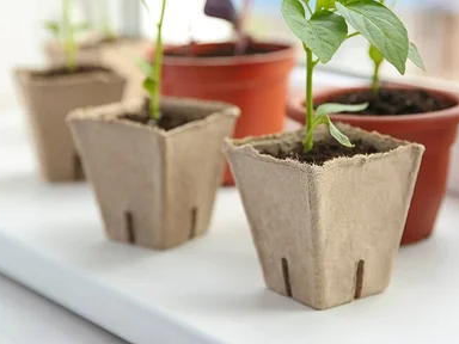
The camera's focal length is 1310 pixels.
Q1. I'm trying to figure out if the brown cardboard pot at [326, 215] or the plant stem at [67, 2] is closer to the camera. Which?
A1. brown cardboard pot

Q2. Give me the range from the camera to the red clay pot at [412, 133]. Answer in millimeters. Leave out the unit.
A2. 802

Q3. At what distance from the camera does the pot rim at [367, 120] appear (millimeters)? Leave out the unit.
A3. 798

